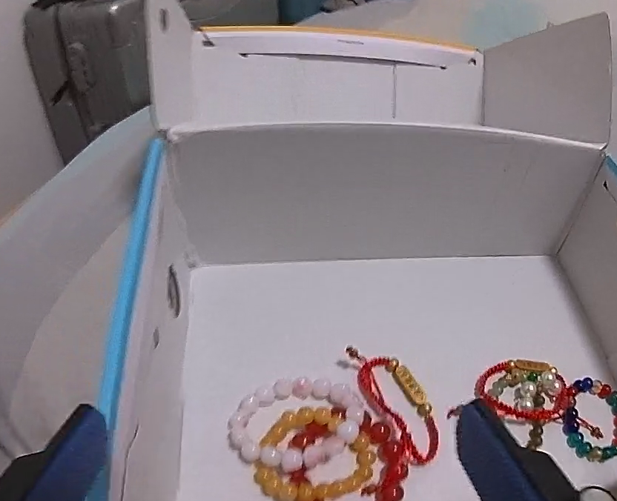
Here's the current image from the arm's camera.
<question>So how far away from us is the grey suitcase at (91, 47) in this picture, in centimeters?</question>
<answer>57.1</answer>
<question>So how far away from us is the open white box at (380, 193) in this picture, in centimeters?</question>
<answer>31.9</answer>
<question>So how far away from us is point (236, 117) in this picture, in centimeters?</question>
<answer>48.6</answer>
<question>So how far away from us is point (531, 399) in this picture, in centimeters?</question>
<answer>27.5</answer>
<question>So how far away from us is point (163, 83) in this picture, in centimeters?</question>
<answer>28.3</answer>
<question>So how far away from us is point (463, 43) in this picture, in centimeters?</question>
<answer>80.7</answer>
